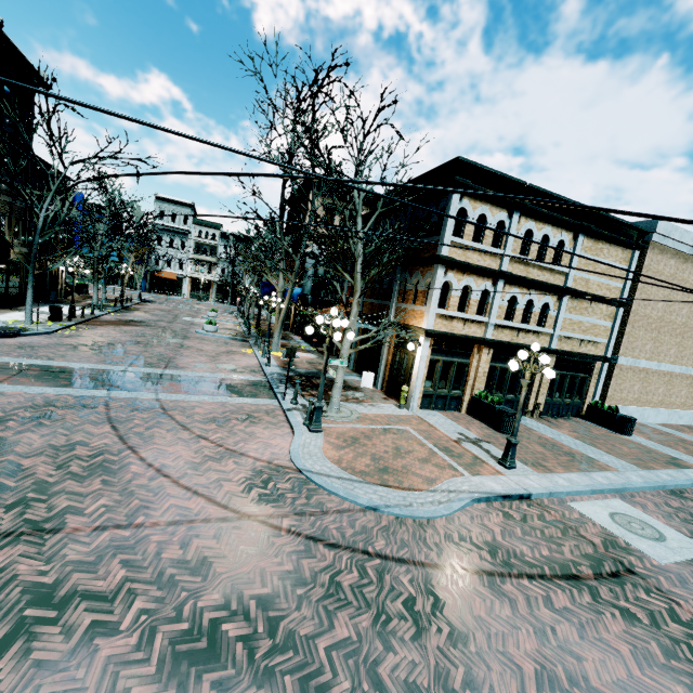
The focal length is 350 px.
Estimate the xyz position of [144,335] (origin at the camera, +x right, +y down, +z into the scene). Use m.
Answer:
(-12.09, -0.68, 20.75)

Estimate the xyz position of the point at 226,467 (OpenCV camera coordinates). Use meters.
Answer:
(-2.69, 2.71, 7.79)

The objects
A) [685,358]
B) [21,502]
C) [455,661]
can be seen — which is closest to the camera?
[455,661]

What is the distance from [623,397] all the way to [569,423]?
5.22 meters

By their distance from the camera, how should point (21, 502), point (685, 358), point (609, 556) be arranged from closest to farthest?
point (21, 502) < point (609, 556) < point (685, 358)

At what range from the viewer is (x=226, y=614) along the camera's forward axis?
14.4ft

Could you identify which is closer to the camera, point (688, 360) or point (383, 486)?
point (383, 486)

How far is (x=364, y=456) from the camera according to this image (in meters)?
9.38

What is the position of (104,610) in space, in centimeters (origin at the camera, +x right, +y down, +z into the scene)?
(-292, 318, 418)

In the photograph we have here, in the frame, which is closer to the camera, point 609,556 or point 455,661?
point 455,661

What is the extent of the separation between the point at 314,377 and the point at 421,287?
6.69m

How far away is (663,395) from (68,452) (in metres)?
27.6

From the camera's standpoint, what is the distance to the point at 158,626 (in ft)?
13.5

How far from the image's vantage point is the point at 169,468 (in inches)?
290

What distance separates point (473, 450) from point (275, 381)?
328 inches

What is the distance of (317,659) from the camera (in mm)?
4039

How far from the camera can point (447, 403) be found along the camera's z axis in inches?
590

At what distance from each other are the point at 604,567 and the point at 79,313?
29254 millimetres

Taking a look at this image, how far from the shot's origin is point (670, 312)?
62.5ft

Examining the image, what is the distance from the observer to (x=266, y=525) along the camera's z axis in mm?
6145

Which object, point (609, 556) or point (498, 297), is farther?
point (498, 297)

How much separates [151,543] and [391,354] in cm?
1250

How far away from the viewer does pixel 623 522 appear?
27.3 ft
